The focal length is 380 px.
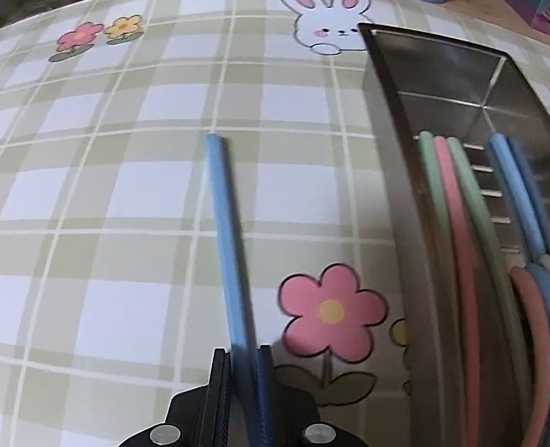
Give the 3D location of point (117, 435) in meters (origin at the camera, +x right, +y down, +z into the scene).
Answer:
(-0.054, 0.072, 0.106)

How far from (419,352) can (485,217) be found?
0.264 feet

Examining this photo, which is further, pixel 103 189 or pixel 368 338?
pixel 103 189

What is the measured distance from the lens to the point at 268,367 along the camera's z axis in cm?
10.1

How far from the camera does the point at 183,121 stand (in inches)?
7.28

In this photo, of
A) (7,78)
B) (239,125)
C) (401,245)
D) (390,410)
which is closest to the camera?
(390,410)

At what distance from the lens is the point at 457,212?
15.6cm

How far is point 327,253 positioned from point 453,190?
0.070 meters

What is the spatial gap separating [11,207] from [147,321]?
0.101 metres

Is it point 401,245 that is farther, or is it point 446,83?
point 446,83

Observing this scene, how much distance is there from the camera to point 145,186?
0.163 metres

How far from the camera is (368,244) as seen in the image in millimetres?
150

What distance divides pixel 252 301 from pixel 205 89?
0.125m

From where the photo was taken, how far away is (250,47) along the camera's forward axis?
224 mm

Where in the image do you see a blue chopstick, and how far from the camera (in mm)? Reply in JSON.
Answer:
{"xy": [224, 221], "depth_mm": 152}

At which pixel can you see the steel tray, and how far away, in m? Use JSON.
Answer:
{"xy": [392, 125], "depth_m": 0.134}

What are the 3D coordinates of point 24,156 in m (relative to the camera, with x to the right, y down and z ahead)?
(-0.138, -0.042, 0.176)

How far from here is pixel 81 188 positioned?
0.532 ft

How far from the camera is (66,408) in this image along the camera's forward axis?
10.9cm
